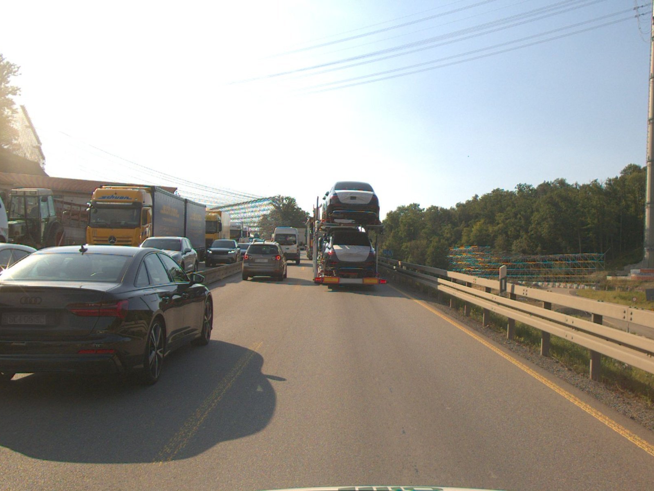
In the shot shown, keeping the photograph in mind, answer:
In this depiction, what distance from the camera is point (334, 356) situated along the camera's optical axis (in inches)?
359

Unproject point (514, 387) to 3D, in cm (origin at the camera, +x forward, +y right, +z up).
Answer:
(728, 209, -150)

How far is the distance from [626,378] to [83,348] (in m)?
6.83

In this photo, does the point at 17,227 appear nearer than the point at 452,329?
No

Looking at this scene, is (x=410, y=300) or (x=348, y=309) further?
(x=410, y=300)

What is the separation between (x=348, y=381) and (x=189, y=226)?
35725 millimetres

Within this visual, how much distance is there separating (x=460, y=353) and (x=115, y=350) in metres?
5.31

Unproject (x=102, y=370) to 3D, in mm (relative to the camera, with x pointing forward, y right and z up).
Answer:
(5692, -1902, -1013)

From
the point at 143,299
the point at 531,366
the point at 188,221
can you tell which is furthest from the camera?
the point at 188,221

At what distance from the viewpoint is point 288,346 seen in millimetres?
9950

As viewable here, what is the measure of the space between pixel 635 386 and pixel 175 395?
18.6 feet

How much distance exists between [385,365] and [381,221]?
595 inches

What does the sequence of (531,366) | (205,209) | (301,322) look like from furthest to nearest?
(205,209), (301,322), (531,366)

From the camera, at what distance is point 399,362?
339 inches

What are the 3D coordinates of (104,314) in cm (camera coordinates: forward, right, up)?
(585, -194, -57)

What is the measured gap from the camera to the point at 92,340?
556 centimetres

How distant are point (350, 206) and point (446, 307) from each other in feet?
20.0

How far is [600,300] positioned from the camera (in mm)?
8237

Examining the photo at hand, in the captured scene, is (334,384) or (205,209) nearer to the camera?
(334,384)

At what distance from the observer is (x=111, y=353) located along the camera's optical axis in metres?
5.60

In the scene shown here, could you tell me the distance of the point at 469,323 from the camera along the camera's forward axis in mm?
13691

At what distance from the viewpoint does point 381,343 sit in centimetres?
1042

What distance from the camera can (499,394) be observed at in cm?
692
